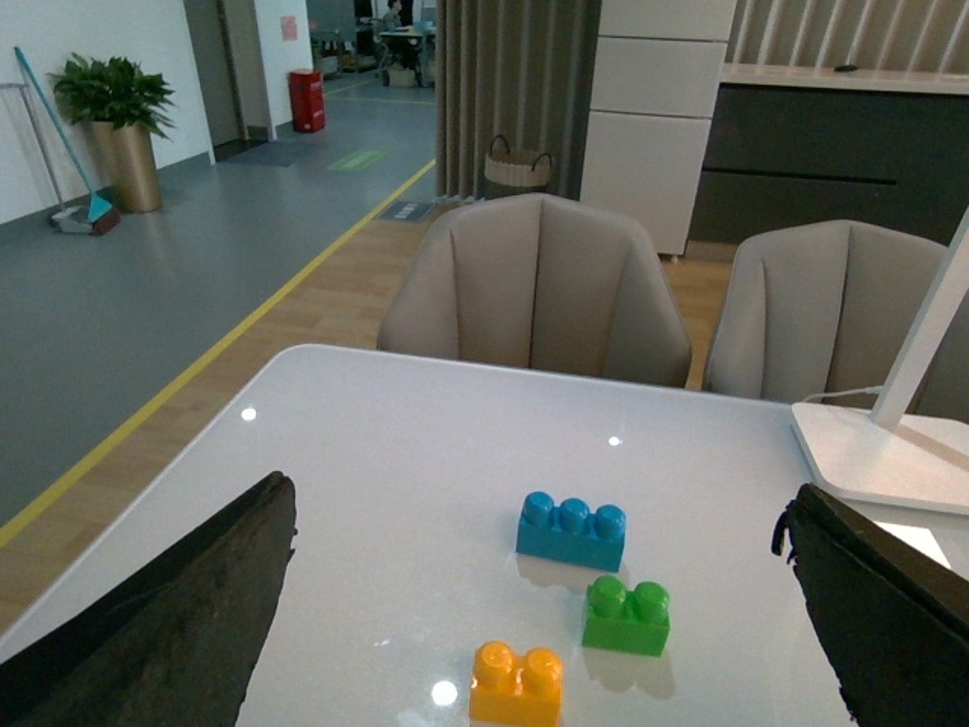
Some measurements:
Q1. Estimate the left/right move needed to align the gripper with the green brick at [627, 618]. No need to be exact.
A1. 10 cm right

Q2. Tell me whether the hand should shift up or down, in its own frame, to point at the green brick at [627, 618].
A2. down

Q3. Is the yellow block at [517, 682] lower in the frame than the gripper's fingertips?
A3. yes

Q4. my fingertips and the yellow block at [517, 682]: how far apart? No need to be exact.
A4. 35 cm

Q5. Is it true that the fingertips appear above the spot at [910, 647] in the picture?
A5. yes

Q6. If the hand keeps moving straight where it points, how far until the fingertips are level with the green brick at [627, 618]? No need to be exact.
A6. 22 cm

